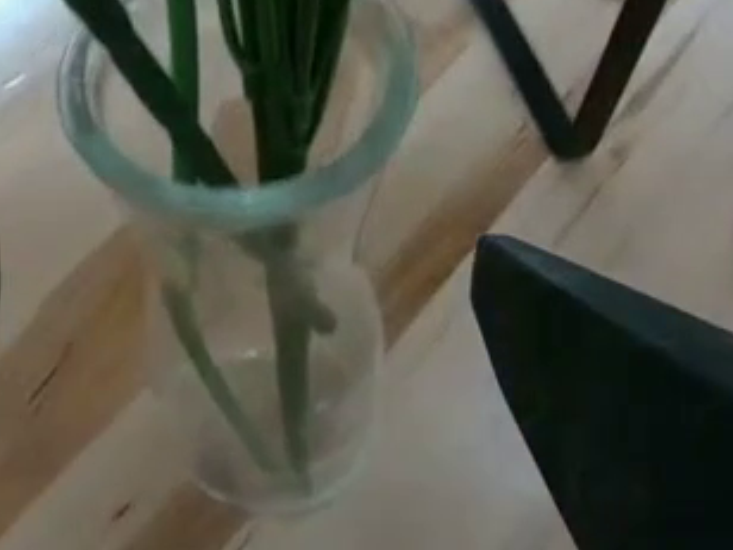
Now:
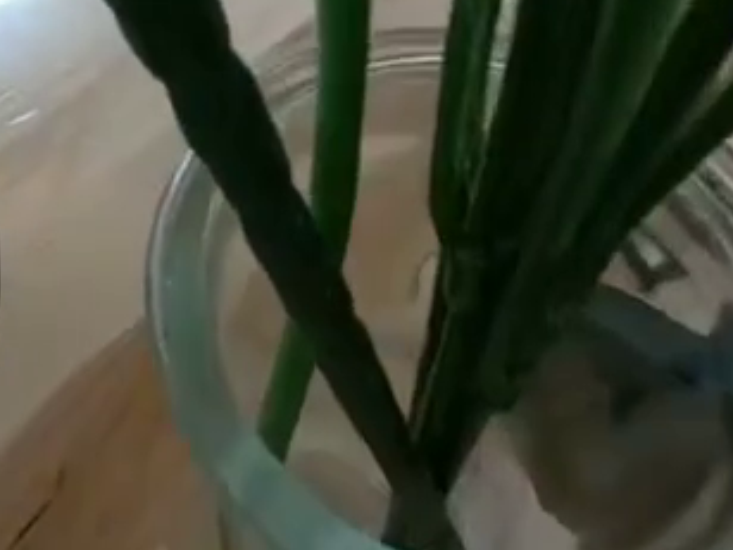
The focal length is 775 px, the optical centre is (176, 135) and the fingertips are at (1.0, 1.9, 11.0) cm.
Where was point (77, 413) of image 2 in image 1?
[77, 298]
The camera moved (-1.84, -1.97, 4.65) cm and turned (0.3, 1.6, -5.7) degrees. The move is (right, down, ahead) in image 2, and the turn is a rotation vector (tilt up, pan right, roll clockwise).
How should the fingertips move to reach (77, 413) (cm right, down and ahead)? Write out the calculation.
Same point in image 1: (77, 298)
Lens distortion: small
Corrected for the turn = (77, 298) rotated by (-0.3, -1.6, 5.7) degrees = (39, 291)
Shift in y = 291 − 413 = -122 px
Pixels from centre = 291 − 135 = 156 px
Depth = (focal length × move down − pixels from centre × move ahead) / shift = (775 × (-1.97) − 156 × 4.65) / (-122) = (-1526.75 − 725.4) / (-122) = -2252.15 / (-122) = 18.5 cm
Right of the camera = (x − centre x) × depth / focal length = (77 − 176) × 18.5 / 775 = -2.4 cm
Down from the camera = (y − centre y) × depth / focal length = (413 − 135) × 18.5 / 775 = 6.6 cm
Offset = (right, down, depth) − fingertips = (-2.4, 6.6, 18.5) − (1.0, 1.9, 11.0) = (-3.4, 4.7, 7.5) cm
Is that point where the fingertips would close? no
